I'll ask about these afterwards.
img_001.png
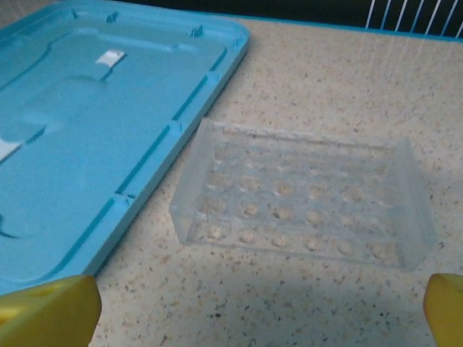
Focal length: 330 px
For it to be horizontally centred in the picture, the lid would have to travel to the right.
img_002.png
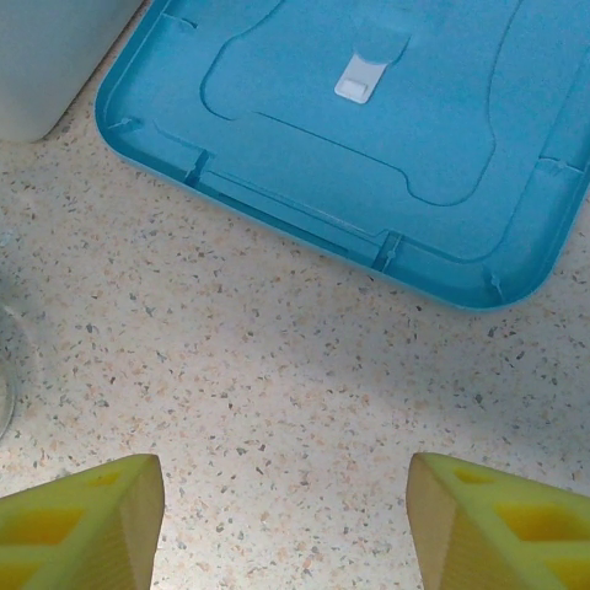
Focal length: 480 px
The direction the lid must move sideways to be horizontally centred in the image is left.
